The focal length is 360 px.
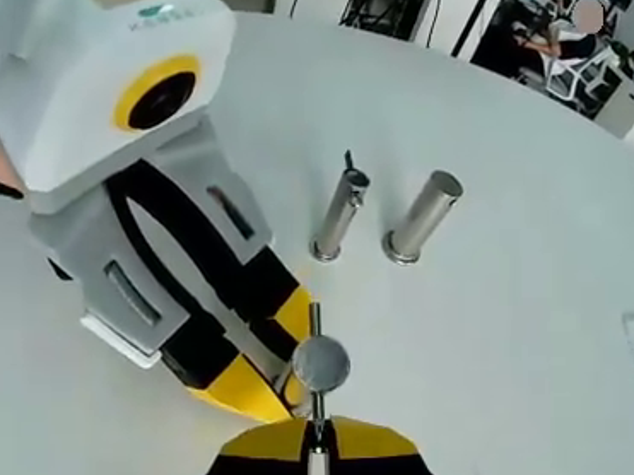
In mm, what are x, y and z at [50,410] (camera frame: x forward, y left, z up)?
(126, 129, -83)

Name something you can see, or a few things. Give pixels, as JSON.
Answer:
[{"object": "thin cotter pin", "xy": [315, 325]}]

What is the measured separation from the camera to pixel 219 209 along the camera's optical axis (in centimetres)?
14.0

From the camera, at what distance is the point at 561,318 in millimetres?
237

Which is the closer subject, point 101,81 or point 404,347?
point 101,81

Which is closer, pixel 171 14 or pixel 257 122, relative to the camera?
pixel 171 14

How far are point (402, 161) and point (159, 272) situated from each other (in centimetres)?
22.7

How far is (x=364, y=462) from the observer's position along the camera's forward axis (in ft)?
0.25

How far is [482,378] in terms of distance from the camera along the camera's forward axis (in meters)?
0.19

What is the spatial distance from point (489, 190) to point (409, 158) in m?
0.08

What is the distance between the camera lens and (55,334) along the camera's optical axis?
0.15m

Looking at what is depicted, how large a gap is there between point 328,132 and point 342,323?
0.543 ft

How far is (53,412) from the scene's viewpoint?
12.6cm

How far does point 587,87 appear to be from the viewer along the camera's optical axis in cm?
249.4

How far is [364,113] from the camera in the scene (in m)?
0.32

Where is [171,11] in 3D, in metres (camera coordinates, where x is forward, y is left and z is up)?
(0.068, 0.033, 0.054)

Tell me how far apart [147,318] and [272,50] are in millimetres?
348

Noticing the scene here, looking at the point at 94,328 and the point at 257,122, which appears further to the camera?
the point at 257,122
